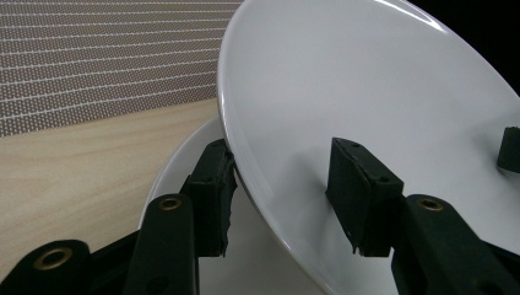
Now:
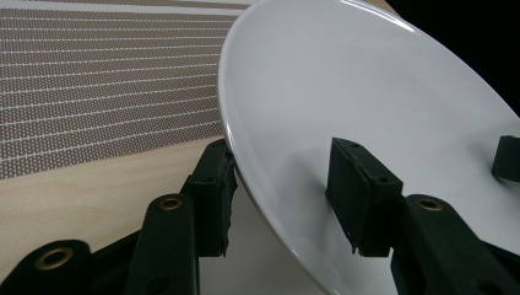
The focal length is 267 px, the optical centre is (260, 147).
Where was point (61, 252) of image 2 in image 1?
on the gripper
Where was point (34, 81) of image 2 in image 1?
out of view
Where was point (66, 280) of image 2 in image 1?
on the gripper
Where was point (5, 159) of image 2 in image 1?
out of view
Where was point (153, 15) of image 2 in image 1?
out of view
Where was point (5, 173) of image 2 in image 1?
out of view
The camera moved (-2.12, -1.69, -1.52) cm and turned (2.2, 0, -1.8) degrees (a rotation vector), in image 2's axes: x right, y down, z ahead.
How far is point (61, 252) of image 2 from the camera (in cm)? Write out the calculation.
In image 1: it moves with the camera, so can't triangulate
Estimated depth ≈ 5.9 cm
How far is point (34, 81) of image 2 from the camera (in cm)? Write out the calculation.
In image 1: out of view, so can't triangulate
Estimated depth ≈ 18.6 cm
